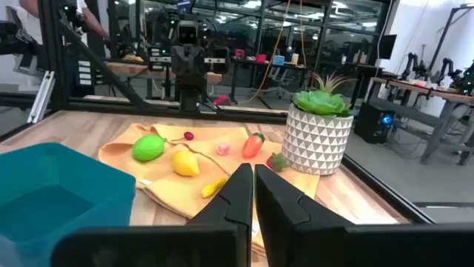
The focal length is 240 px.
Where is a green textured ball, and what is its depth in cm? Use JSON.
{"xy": [149, 147], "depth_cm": 45.3}
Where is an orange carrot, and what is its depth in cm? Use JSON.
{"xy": [254, 143], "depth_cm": 53.2}
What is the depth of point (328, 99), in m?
0.484
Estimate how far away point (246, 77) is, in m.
4.782
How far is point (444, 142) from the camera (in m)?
3.273
